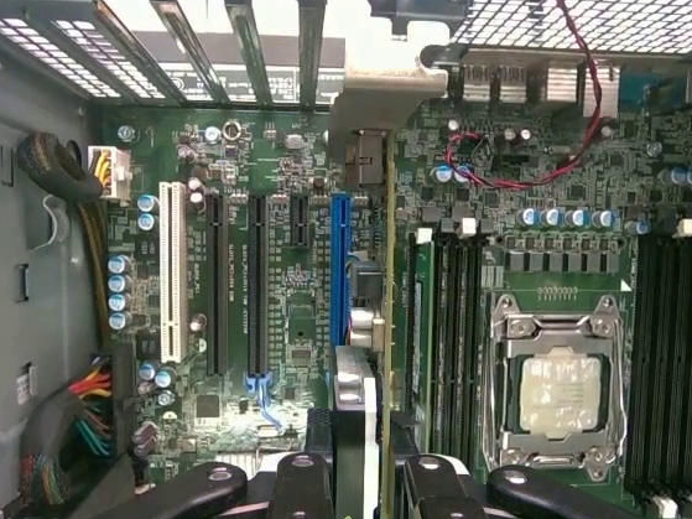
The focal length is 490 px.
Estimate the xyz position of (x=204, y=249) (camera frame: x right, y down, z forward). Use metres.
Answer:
(-0.070, -0.005, 0.241)

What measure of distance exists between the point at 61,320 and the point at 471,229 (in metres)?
0.189

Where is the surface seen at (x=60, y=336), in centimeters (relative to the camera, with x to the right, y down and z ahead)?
(-12.4, 3.3, 20.7)

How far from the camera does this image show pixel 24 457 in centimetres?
17.3

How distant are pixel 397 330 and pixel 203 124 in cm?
14.2

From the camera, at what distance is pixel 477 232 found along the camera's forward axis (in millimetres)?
239

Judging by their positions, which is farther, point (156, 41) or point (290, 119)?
point (290, 119)

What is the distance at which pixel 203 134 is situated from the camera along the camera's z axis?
240 mm

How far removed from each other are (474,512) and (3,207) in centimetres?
17.8

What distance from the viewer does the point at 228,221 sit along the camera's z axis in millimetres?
242

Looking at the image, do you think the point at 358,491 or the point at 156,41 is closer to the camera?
the point at 358,491

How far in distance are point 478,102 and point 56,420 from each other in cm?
23.1

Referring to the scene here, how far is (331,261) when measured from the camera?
0.806ft

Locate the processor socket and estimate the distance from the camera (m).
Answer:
[556, 385], 0.254 m

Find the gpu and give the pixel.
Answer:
(358, 395)

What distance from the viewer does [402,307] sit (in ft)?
0.825

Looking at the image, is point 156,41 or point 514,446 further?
point 514,446

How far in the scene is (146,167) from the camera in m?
0.238

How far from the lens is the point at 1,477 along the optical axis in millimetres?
165
